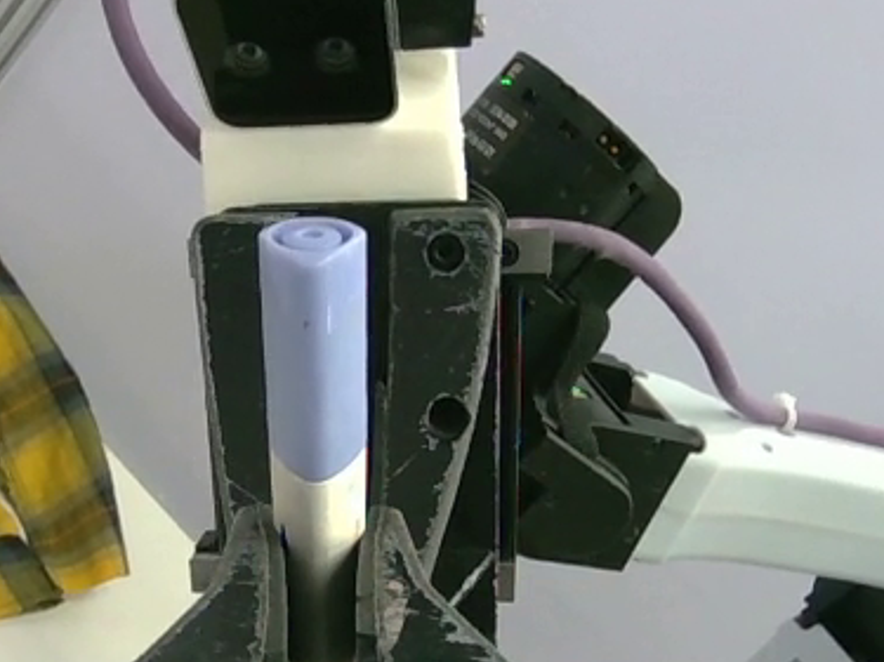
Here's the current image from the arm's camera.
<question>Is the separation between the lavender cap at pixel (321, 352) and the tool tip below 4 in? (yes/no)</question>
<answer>Yes.</answer>
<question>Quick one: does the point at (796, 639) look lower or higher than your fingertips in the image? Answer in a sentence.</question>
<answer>In the image, the point at (796, 639) appears lower than the fingertips.</answer>
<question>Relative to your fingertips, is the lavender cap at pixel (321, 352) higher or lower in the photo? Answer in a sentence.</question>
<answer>The lavender cap at pixel (321, 352) is higher in the photo.</answer>
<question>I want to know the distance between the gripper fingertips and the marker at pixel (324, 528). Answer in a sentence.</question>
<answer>Distance from the claw tips to the marker at pixel (324, 528) is estimated at 3.0 cm.</answer>
